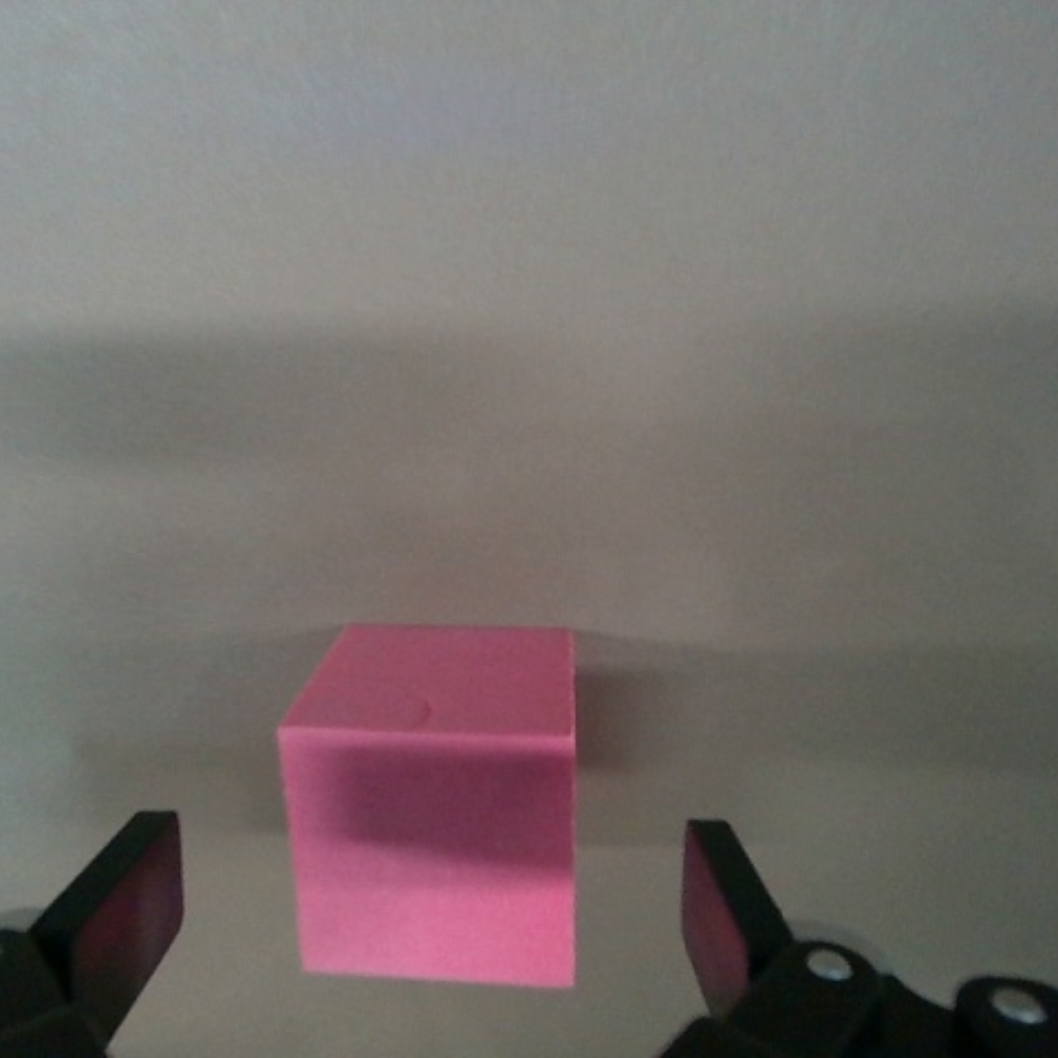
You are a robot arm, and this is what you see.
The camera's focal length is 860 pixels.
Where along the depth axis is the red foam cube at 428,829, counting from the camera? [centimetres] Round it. 17 centimetres or so.
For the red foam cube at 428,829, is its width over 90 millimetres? no
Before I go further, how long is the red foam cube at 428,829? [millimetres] I'd say 80 millimetres.
